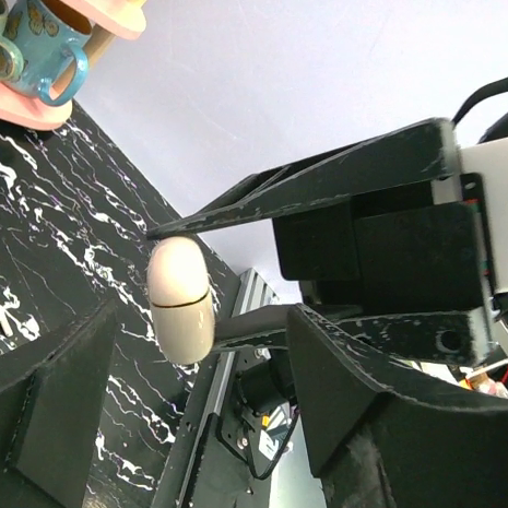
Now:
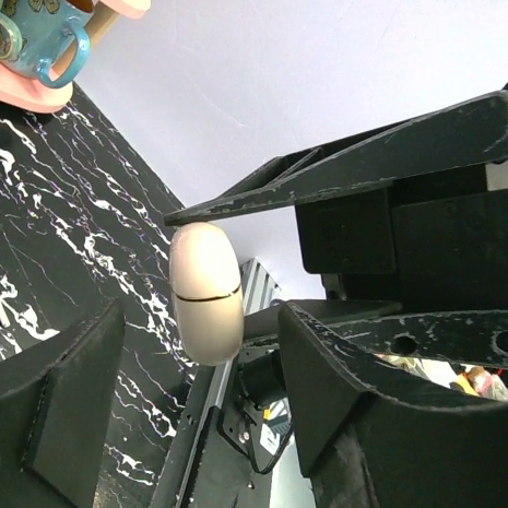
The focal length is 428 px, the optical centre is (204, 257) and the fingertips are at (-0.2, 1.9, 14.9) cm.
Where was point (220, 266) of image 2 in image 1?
[191, 275]
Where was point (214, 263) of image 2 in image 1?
[186, 273]
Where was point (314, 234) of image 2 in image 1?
[289, 244]
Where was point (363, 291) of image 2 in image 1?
[334, 296]
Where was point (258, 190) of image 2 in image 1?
[228, 207]
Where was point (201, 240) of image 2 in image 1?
[175, 253]
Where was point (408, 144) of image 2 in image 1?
[358, 165]
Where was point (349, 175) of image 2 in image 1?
[308, 192]
